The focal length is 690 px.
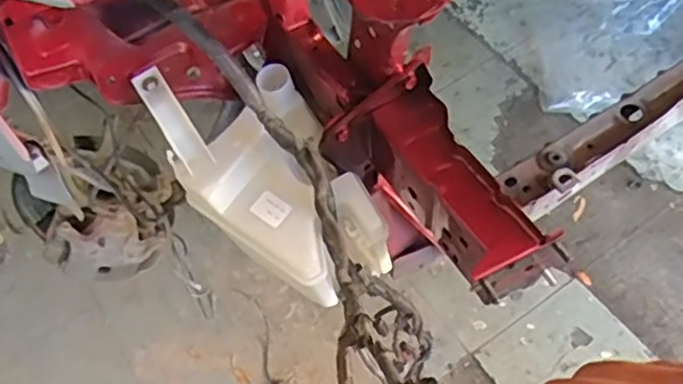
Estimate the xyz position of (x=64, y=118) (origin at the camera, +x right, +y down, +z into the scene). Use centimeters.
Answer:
(-53.0, -14.0, 132.2)

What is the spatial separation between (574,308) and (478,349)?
222 mm

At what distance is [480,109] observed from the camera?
5.844 ft

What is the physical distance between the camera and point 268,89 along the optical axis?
74.9 cm

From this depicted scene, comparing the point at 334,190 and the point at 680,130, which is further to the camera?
the point at 680,130

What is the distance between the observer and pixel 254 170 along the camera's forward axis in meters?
0.744

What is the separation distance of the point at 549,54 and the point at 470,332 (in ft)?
2.612

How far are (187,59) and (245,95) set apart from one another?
0.319 ft

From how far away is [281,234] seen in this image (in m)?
0.732

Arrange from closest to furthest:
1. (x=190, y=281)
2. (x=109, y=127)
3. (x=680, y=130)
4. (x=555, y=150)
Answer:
1. (x=555, y=150)
2. (x=190, y=281)
3. (x=109, y=127)
4. (x=680, y=130)

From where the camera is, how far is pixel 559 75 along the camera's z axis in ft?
5.778

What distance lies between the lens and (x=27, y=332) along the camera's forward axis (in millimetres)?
1562

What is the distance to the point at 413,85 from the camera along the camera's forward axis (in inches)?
27.91

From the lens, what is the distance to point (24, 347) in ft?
5.070

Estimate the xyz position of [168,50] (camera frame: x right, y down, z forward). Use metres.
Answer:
(-0.182, -0.149, 0.729)

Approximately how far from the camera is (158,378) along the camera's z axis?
4.865 ft

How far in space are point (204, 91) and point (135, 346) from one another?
937 mm

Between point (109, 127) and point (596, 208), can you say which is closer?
point (109, 127)

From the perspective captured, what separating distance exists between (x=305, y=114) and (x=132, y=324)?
995 mm

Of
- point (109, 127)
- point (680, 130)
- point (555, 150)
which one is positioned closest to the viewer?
point (555, 150)

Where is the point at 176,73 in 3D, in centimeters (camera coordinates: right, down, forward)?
(-17.7, -12.7, 74.0)

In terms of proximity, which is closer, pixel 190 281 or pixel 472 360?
pixel 190 281

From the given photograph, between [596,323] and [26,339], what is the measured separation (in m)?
1.246
